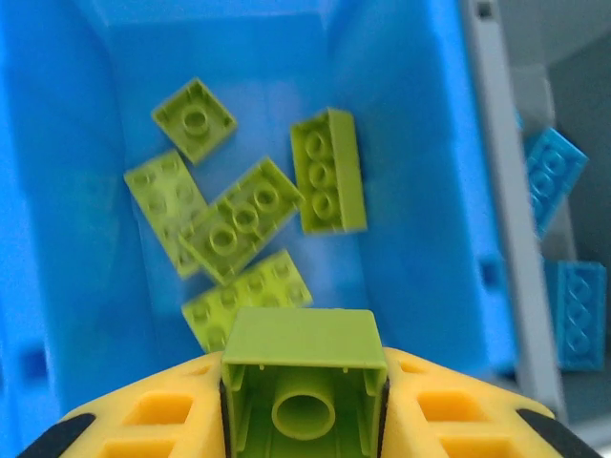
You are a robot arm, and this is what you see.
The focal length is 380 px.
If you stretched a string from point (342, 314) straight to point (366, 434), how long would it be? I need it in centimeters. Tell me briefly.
Straight-line distance, point (342, 314) to point (366, 434): 2.5 centimeters.
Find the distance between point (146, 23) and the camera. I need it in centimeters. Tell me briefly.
From the lens, point (146, 23) is about 21.0 centimeters away.
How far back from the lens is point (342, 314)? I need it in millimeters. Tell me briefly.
Point (342, 314) lies at roughly 86 millimeters from the camera.
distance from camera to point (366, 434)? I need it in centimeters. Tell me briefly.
Point (366, 434) is at a depth of 7.7 centimeters.
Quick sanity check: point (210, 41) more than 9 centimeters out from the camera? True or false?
true
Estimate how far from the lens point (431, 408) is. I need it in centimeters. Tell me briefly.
Point (431, 408) sits 6.9 centimeters from the camera.
